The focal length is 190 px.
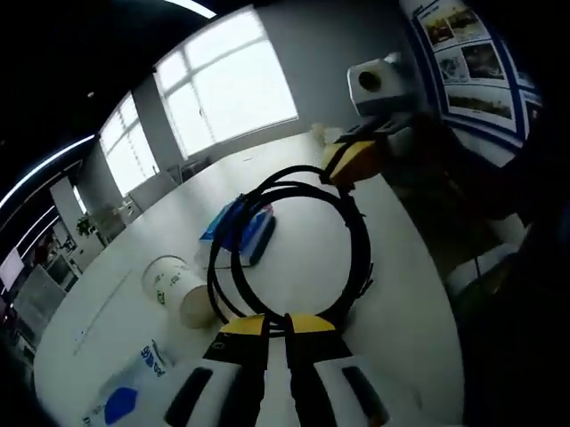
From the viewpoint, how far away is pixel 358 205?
28.6cm

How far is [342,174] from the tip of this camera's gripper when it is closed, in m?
0.10

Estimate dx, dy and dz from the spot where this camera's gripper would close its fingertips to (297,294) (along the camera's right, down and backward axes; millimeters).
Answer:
(18, 21, -61)

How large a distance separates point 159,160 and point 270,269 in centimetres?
334.7

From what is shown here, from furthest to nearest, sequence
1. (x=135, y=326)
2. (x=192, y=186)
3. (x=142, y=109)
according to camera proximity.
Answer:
(x=142, y=109) → (x=192, y=186) → (x=135, y=326)

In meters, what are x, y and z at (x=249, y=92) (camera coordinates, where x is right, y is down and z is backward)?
(-0.387, -1.630, -1.863)

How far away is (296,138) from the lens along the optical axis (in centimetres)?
123.6

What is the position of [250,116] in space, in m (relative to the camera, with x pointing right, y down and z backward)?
(-0.385, -1.358, -2.063)

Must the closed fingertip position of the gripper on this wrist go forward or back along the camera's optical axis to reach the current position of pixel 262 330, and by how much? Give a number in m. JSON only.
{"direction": "back", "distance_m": 0.037}

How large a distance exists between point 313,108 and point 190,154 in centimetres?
192.1

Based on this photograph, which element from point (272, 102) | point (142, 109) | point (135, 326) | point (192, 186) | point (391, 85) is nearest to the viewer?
point (391, 85)

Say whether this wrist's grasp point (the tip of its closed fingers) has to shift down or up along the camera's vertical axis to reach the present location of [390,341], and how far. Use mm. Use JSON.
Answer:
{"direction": "down", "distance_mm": 42}

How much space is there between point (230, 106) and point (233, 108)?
2.60 inches

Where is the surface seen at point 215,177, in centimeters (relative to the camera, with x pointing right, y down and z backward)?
(-33.2, -24.0, -88.4)

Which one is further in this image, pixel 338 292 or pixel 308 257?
pixel 308 257

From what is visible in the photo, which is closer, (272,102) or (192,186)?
(192,186)

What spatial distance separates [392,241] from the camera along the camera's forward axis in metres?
0.20

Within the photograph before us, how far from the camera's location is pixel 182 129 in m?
2.30

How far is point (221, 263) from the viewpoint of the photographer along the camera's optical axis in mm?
258

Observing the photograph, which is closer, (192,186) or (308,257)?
(308,257)

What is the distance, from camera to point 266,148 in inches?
47.40

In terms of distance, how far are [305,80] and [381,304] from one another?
2.23 m

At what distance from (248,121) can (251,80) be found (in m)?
0.56

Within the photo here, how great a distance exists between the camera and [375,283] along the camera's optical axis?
16.3 cm

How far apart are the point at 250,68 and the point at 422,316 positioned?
2.56 meters

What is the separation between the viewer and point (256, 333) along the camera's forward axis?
8.4cm

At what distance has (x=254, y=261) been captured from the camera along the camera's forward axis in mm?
250
